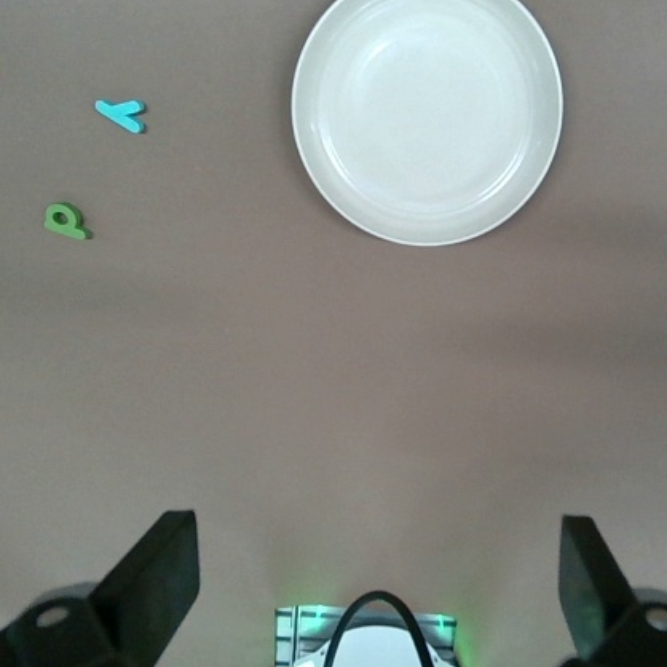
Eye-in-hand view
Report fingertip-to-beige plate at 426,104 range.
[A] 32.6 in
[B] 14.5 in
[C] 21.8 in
[B] 14.5 in
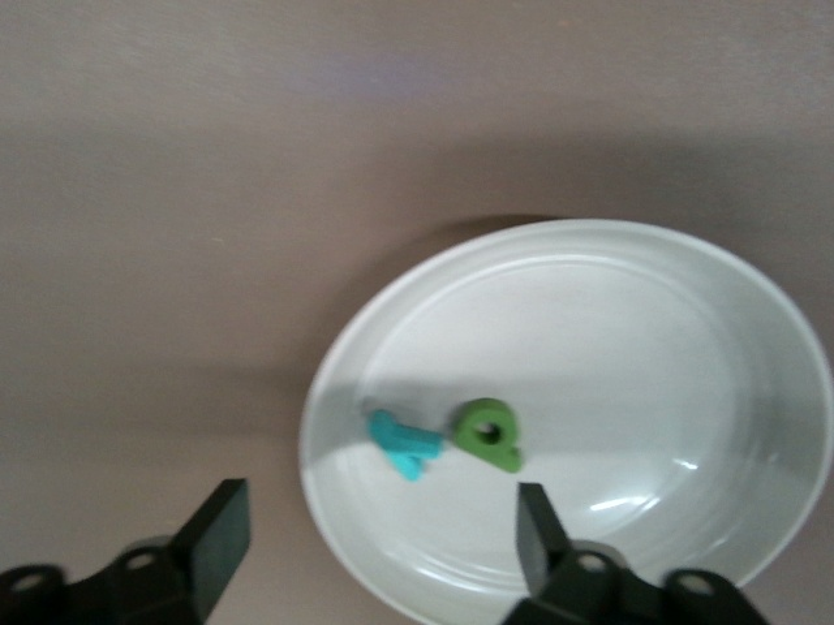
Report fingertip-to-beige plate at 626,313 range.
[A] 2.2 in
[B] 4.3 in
[B] 4.3 in
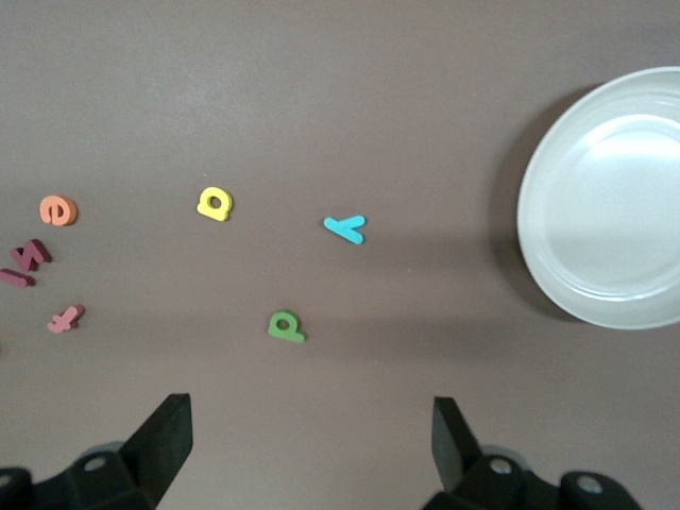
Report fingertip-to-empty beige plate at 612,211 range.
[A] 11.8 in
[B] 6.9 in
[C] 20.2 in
[A] 11.8 in
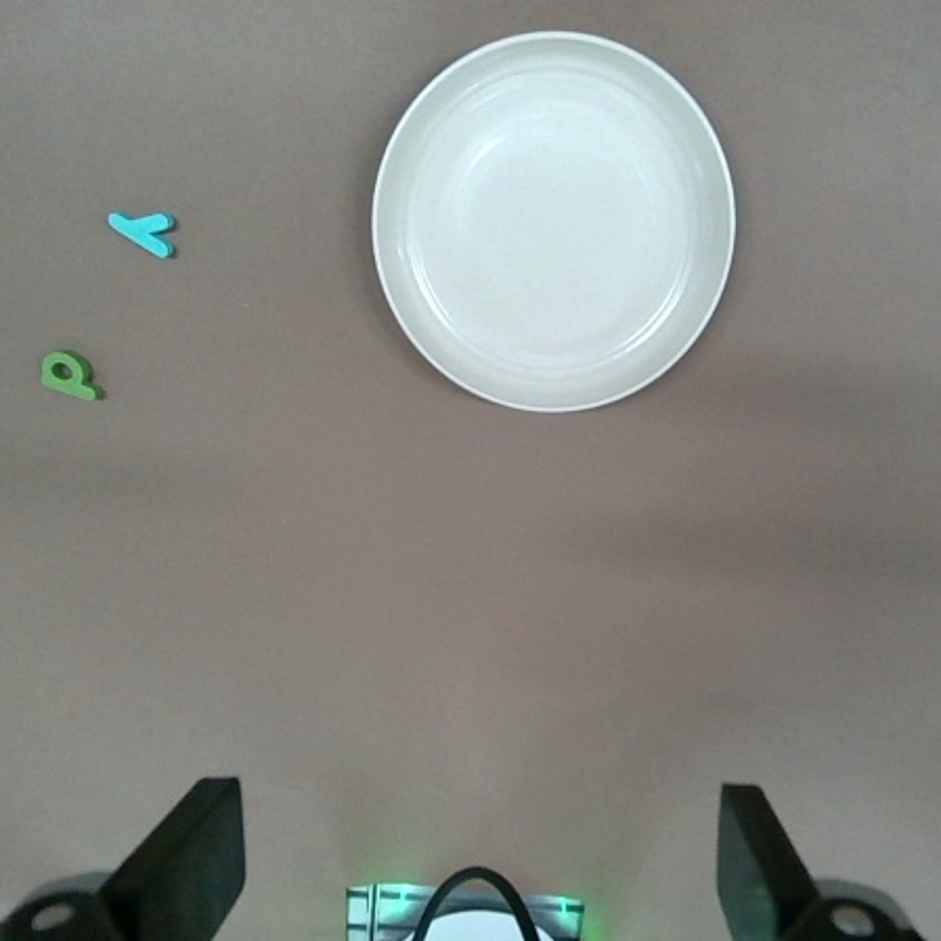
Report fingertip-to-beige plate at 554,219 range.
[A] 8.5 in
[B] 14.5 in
[B] 14.5 in
